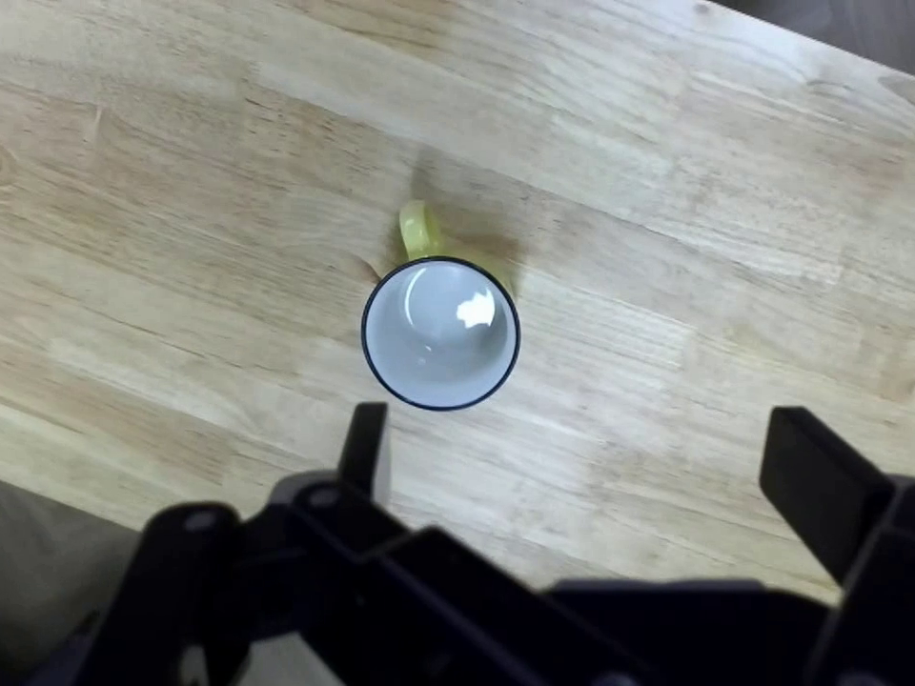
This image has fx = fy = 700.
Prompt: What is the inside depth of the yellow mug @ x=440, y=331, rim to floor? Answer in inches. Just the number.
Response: 3.0

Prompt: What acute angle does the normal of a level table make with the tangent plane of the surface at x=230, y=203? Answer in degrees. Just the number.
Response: 90

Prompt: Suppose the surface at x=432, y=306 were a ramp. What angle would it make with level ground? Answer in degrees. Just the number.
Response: 2

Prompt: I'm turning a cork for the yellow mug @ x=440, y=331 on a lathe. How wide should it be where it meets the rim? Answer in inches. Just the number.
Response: 3.4

